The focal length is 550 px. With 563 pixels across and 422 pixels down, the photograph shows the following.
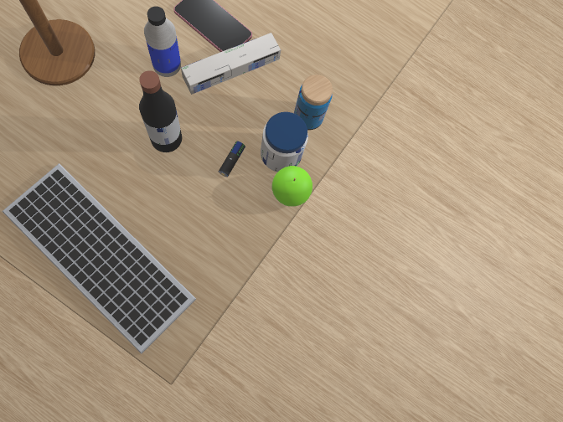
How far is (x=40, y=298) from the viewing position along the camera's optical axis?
160.7 centimetres

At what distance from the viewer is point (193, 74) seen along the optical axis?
1.063 meters

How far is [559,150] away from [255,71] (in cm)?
126.8

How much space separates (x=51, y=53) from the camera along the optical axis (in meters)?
1.064

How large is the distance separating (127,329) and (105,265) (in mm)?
120

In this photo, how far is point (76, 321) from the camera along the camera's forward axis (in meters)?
1.600

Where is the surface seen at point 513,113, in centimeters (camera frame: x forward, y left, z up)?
(190.6, -80.3, 33.8)

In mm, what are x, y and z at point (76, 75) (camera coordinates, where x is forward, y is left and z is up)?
(1065, 395, 261)

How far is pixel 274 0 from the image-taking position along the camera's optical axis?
1.164 m

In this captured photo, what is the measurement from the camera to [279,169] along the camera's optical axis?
104.4 centimetres

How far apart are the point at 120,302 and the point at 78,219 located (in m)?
0.170

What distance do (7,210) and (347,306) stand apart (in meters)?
1.022

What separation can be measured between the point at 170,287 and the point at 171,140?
267mm

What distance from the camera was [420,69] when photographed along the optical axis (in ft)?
6.294

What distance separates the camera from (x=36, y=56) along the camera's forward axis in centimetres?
106.8

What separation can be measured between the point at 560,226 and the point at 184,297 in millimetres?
1382

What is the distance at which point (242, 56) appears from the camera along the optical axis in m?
1.082

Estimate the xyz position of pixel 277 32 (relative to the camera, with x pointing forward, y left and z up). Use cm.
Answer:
(114.5, 0.8, 37.2)
